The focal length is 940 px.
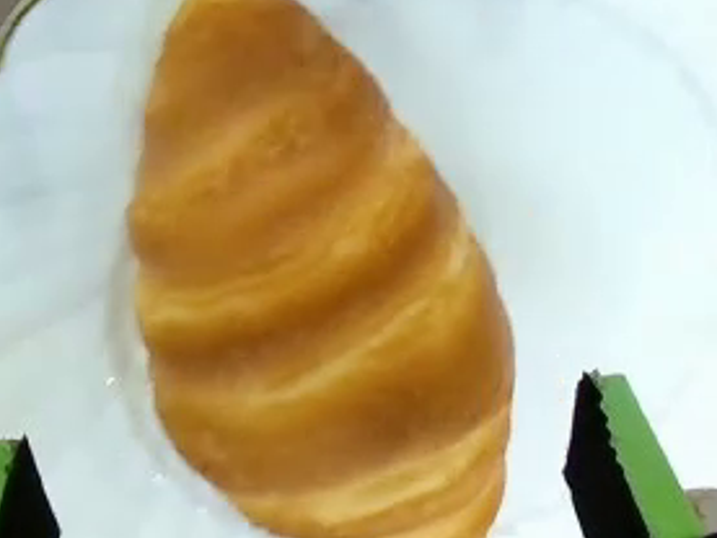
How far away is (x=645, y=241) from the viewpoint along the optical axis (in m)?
0.205

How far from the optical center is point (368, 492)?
6.60 inches

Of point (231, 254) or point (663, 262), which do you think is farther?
point (663, 262)

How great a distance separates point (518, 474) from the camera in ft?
0.759

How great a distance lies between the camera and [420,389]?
0.159 metres

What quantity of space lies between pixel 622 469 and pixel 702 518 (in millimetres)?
13

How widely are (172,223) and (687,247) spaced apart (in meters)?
0.120

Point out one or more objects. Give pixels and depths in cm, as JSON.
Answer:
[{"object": "bread", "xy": [309, 280], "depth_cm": 15.1}]

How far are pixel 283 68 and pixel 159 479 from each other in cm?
10.6

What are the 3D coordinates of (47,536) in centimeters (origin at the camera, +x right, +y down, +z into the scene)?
(-4.3, 3.9, 12.5)

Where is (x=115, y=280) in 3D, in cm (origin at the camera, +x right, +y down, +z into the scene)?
(-4.7, 0.3, 17.9)

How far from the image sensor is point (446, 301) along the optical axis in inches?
6.34

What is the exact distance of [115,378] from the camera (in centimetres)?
19.0

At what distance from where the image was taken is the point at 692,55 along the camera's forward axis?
18.3 centimetres

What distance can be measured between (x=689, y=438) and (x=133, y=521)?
14.2 centimetres

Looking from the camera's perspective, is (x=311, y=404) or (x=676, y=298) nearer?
(x=311, y=404)

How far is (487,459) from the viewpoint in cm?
18.5

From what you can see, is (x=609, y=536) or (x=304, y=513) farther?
(x=304, y=513)
